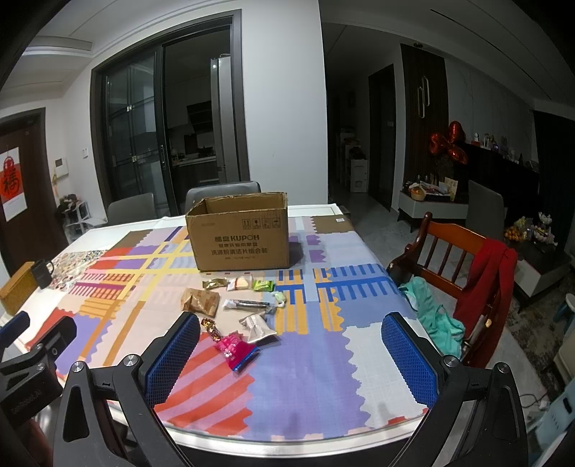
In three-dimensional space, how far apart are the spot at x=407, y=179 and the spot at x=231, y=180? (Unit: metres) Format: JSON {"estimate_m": 2.00}
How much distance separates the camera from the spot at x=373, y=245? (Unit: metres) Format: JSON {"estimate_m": 2.06}
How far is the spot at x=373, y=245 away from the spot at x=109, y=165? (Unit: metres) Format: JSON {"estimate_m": 2.76}
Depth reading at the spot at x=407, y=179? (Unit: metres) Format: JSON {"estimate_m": 2.32}
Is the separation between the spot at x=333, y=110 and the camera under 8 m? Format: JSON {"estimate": true}
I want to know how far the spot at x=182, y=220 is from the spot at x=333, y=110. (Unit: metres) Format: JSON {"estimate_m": 4.08}
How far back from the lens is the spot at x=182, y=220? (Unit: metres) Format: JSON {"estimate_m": 0.89}
